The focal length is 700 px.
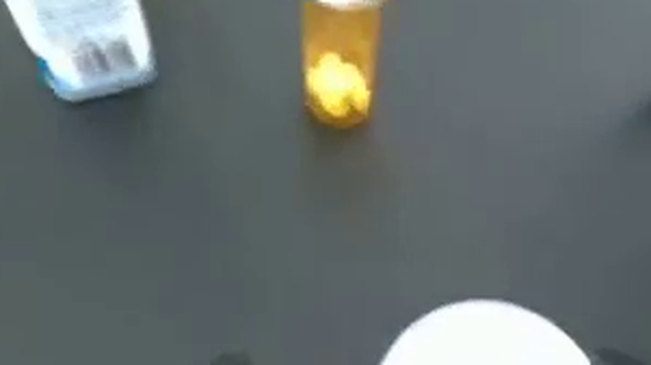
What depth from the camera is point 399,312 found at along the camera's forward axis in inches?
8.09

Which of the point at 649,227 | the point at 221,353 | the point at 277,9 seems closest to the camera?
the point at 221,353

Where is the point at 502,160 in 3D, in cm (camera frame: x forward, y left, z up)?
(23.6, -6.0, 0.7)

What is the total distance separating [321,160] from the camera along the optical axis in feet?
0.771

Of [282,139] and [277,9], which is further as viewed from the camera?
[277,9]

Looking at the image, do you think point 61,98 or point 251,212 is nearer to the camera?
point 251,212

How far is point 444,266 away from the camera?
214mm

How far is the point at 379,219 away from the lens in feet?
0.731

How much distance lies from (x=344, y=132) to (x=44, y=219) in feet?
0.331

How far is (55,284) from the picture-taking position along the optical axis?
20.9 centimetres

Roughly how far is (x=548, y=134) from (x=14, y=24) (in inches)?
7.72

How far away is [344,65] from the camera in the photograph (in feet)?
0.730

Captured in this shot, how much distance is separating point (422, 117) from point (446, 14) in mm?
51

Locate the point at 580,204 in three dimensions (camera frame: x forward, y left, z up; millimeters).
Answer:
(227, -84, -7)

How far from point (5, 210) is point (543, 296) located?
0.556ft

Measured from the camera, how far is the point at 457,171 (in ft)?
0.766

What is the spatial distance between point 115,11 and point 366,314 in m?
0.122

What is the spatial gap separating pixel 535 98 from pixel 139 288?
0.150 meters

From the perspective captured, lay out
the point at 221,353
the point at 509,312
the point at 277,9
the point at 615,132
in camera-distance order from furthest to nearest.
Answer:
the point at 277,9 > the point at 615,132 > the point at 221,353 > the point at 509,312

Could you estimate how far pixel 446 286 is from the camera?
0.210m

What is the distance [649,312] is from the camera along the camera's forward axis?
20.6 centimetres

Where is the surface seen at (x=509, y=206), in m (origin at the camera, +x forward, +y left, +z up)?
(0.226, -0.060, -0.008)

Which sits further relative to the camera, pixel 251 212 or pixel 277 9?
pixel 277 9
